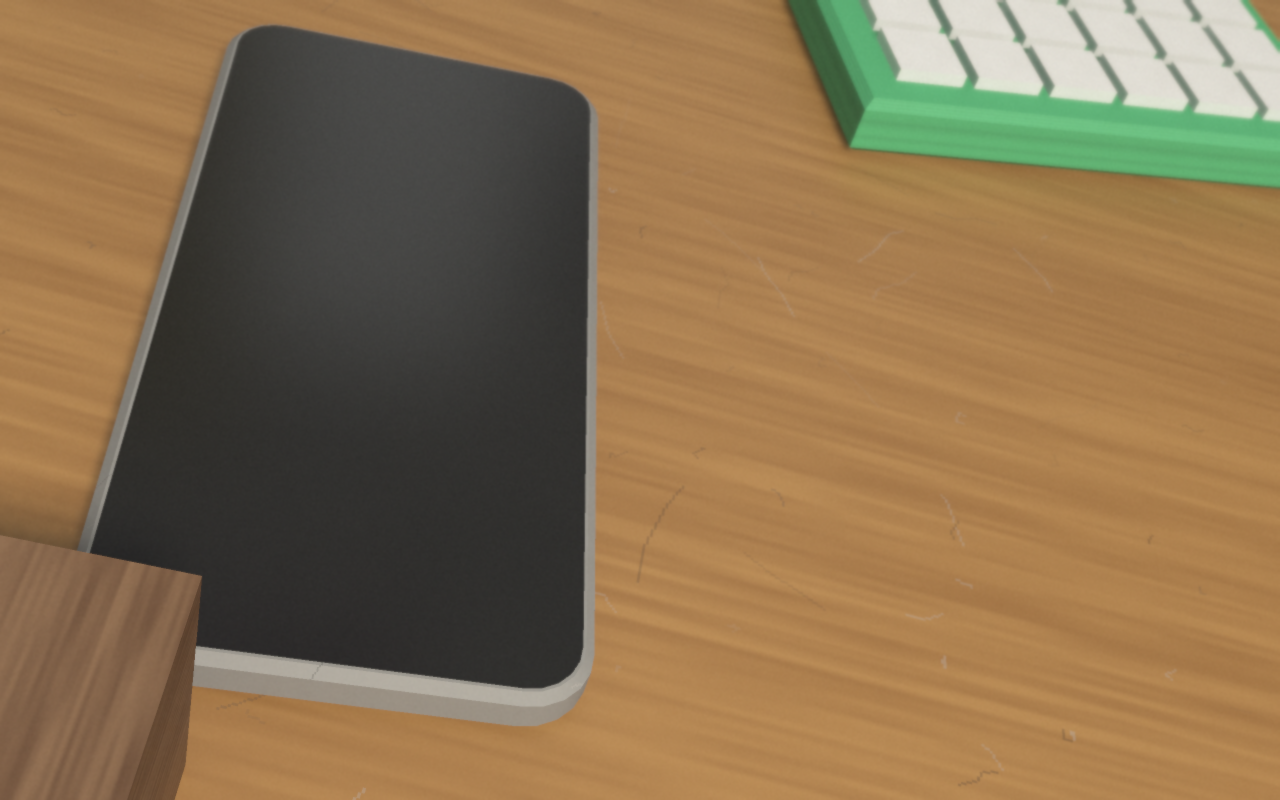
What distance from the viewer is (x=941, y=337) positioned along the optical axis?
1.039 ft

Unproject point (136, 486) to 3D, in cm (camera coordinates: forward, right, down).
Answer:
(23.4, -7.3, 1.3)

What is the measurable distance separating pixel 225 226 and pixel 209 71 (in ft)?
0.186

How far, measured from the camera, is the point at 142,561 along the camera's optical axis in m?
0.225

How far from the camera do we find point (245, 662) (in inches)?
8.62

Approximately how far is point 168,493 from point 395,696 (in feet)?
0.149

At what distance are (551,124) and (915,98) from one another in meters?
0.083

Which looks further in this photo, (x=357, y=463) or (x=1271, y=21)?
(x=1271, y=21)

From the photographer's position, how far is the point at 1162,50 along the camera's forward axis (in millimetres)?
388

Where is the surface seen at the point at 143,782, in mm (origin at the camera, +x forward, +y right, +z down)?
(175, -54, 41)

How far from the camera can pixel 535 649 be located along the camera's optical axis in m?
0.231

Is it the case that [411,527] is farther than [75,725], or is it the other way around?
[411,527]

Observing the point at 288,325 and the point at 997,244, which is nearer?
the point at 288,325

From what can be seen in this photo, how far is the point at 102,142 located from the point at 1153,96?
229mm

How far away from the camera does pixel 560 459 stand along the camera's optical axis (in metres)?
0.258

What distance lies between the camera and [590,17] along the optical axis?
367 millimetres

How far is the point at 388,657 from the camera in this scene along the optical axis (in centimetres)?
22.4
